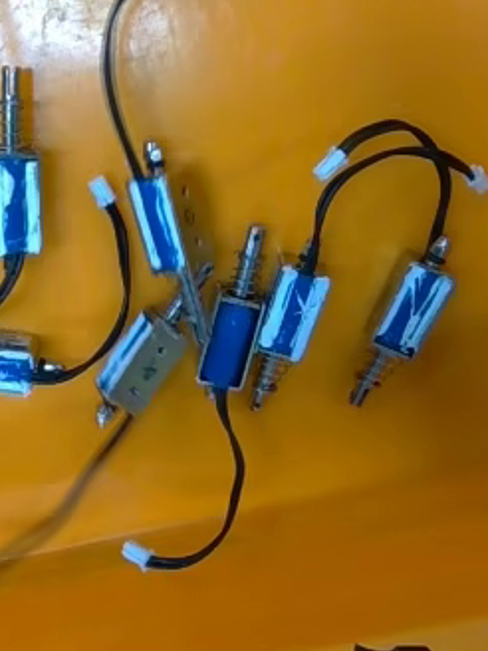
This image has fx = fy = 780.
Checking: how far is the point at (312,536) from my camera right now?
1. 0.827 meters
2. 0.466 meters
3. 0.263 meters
3
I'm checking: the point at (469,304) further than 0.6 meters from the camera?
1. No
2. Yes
1
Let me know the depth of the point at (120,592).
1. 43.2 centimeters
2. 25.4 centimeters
2
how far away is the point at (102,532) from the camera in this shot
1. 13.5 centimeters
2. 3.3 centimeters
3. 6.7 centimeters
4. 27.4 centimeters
4
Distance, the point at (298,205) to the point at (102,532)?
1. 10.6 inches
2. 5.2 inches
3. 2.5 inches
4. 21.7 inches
2
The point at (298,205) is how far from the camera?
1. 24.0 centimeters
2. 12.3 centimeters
1
